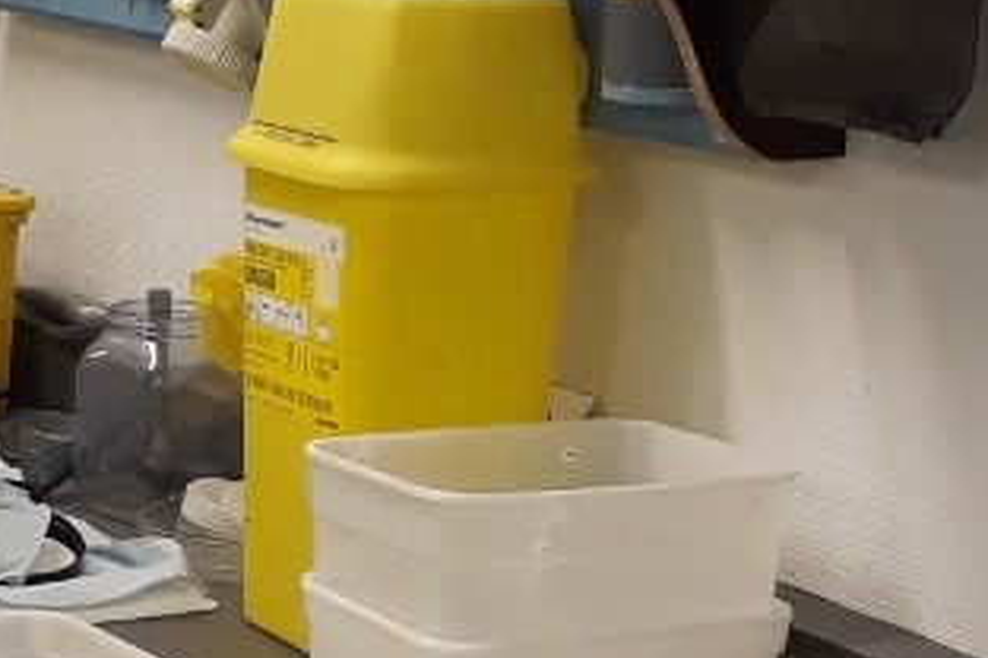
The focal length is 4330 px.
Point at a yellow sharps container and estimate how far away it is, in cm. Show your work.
Location: (397, 232)
Opposite edges: (286, 637), (467, 1)
Size in pixels = √((467 - 286)² + (637 - 1)²) = 661 px
Real size ≈ 35.4 cm
Depth = focal length · real size / size in pixels = 4330 · 35.4 / 661 = 231.9 cm
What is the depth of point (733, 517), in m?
2.172
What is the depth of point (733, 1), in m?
2.203
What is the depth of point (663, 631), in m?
2.164
